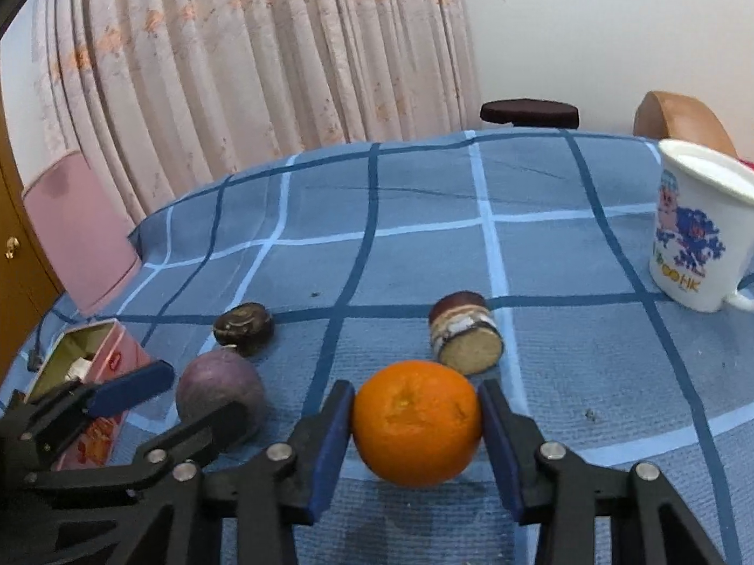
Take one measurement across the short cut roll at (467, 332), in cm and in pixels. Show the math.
Real size ≈ 3.3 cm
Opposite edges: (432, 349), (494, 320)
Apparent size = √((494 - 432)² + (349 - 320)²) = 68 px
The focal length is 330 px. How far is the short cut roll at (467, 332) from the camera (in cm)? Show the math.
Distance from the camera = focal length × real size / apparent size = 330 × 3.3 / 68 = 16.0 cm
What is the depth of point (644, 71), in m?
1.348
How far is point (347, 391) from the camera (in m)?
0.110
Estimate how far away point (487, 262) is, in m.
0.233
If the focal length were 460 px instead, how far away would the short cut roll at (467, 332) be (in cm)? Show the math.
Distance from the camera = focal length × real size / apparent size = 460 × 3.3 / 68 = 22.3 cm
